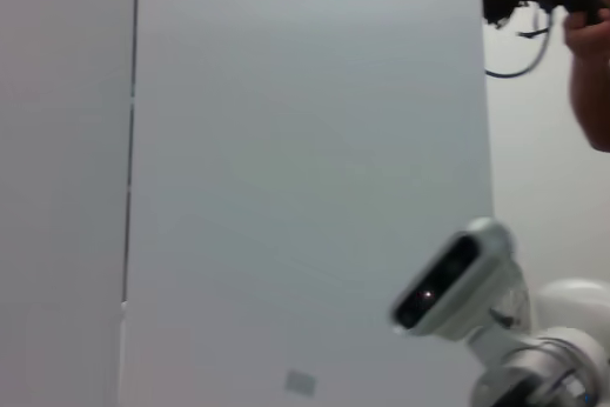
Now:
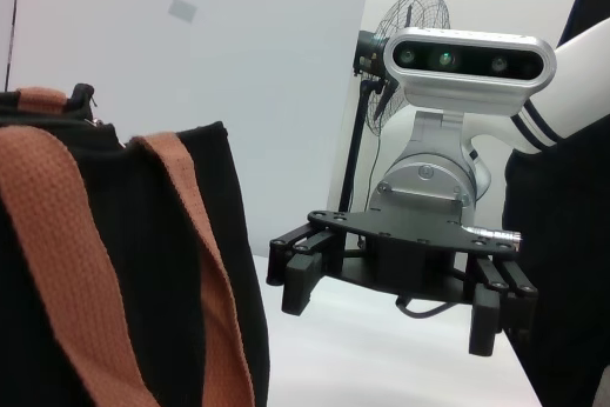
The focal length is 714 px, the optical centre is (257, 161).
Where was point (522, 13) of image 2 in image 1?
[595, 257]
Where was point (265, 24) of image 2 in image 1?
[393, 387]
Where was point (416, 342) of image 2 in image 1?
out of view
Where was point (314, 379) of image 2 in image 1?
out of view
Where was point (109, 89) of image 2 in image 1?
out of view
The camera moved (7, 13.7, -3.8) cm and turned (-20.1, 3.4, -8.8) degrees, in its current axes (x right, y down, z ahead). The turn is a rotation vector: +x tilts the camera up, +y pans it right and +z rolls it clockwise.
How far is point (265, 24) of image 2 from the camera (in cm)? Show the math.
Same point in image 1: (393, 387)
Lens distortion: small
Corrected for the turn = (393, 387) rotated by (20.1, -3.4, 8.8) degrees = (328, 143)
Disparity in y = 143 - 24 = 119 px
Pixels from centre = 143 - 161 = -18 px
Depth = (focal length · move down - pixels from centre · move ahead) / disparity = (714 · 13.7 - (-18) · (-3.8)) / 119 = (9781.8 - 68.4) / 119 = 9713.4 / 119 = 81.6 cm
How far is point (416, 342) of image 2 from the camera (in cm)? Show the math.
Same point in image 1: out of view, so can't triangulate
Depth by eye ≈ 68.8 cm
